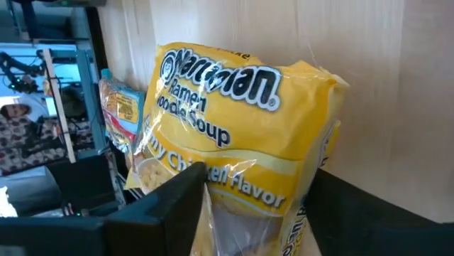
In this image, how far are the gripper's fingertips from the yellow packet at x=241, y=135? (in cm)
3.5
